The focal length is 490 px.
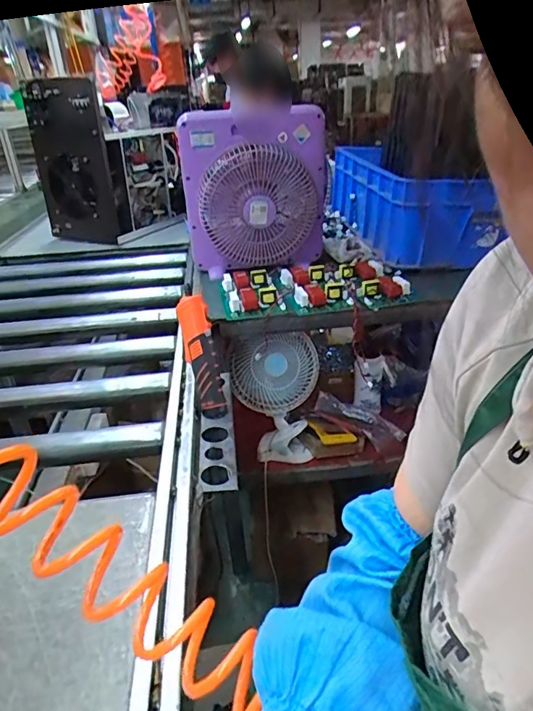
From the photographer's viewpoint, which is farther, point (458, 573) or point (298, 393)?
point (298, 393)

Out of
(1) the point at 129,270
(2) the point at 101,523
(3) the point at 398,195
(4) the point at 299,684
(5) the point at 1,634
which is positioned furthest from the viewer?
(1) the point at 129,270

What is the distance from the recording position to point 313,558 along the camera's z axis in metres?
1.21

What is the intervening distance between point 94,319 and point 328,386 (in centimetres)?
65.5

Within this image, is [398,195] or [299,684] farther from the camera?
[398,195]

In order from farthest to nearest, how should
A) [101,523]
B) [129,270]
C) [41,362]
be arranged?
[129,270], [41,362], [101,523]

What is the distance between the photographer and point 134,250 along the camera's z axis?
4.957ft

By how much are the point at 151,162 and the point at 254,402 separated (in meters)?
0.97

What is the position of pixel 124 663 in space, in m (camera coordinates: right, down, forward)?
(-0.119, 0.259, 0.414)

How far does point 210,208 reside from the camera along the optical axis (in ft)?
3.44

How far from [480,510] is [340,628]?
0.12 metres

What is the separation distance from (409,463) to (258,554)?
1071 millimetres

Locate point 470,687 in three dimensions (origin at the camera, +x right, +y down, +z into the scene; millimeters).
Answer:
(91, 148, 219)

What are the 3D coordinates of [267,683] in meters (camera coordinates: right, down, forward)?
(0.001, 0.198, 0.297)

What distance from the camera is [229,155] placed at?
1049 millimetres

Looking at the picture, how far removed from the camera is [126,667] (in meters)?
0.41

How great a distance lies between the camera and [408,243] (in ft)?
3.49

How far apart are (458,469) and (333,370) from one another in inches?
47.17

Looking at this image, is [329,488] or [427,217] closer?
[427,217]

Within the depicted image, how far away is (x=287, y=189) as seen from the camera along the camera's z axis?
1.08m

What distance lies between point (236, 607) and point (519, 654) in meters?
1.19

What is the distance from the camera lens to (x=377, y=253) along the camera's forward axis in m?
1.14

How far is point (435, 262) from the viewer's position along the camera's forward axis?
3.527ft
